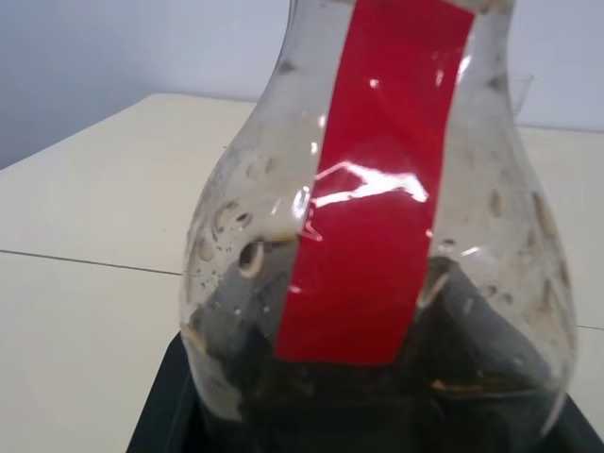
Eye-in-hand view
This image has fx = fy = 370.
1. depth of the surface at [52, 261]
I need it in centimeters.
22.8cm
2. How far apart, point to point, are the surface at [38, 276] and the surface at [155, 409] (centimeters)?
20.3cm
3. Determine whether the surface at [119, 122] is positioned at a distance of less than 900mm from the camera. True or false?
True
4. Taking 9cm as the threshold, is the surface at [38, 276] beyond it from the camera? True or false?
True
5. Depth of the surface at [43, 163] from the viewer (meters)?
0.347m
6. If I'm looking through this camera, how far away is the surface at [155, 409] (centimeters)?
6.3cm
